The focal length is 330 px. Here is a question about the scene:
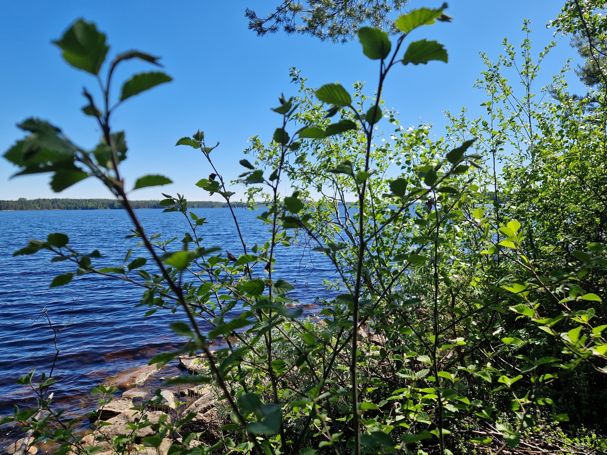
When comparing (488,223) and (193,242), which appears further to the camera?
(488,223)

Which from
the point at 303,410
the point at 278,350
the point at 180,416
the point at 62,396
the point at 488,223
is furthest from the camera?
the point at 62,396

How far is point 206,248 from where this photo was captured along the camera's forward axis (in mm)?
896

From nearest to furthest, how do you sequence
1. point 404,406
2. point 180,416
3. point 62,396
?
point 404,406 < point 180,416 < point 62,396

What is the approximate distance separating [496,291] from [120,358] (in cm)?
889

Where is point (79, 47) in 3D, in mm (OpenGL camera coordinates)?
(-380, 305, -567)

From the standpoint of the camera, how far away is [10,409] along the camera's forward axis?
5867 millimetres

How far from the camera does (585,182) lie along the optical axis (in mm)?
3254

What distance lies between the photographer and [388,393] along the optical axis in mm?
2738

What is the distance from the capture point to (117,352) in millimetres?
8281

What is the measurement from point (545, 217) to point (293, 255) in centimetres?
2053

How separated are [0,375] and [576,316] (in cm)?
990

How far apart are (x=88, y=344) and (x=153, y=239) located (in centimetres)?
877

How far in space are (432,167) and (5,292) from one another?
18.3 m

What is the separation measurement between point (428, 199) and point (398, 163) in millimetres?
2135

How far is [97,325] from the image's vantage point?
33.3 feet

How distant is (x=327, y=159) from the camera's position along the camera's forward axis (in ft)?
10.9

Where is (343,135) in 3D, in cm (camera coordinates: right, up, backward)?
(43, 98, -358)

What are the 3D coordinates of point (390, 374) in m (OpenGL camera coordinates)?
(0.77, -1.31, -2.98)

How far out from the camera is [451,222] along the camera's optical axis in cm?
329

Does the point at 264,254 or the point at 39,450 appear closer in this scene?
the point at 264,254

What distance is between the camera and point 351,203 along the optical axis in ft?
12.9

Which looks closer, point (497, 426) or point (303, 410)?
point (497, 426)
